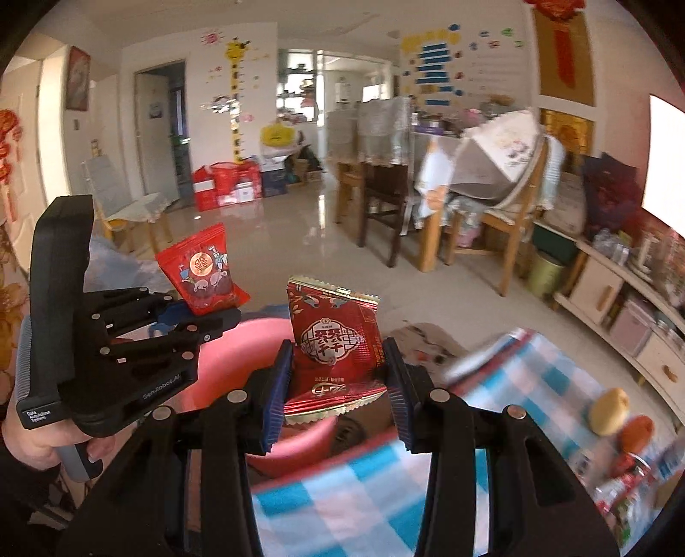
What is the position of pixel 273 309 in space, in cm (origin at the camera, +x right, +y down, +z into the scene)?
(-12.1, 5.3, 47.5)

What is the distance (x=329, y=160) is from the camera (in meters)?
1.78

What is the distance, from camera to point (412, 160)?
1.10m

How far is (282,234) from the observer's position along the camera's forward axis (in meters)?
1.97

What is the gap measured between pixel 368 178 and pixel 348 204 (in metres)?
0.72

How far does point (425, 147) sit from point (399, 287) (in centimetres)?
73.1

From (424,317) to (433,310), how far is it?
70 millimetres

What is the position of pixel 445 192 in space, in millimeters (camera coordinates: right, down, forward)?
(555, -456, 1225)

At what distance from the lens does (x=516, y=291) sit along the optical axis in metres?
1.29

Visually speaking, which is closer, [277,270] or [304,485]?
[304,485]

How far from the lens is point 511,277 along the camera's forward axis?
1418 millimetres

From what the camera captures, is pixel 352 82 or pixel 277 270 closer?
pixel 277 270

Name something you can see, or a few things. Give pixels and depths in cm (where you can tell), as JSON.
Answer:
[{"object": "pink bin", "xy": [240, 351], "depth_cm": 39.7}, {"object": "dark red foil wrapper", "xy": [332, 343], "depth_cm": 11.4}, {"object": "orange fruit", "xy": [637, 433]}, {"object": "yellow fruit", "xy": [608, 411]}]

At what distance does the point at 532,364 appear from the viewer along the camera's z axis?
1.169 feet

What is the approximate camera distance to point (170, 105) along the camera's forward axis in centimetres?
243.8

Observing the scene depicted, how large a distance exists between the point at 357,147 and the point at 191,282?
59.63 inches

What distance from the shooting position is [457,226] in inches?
55.47

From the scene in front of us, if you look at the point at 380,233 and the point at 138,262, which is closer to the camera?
the point at 138,262
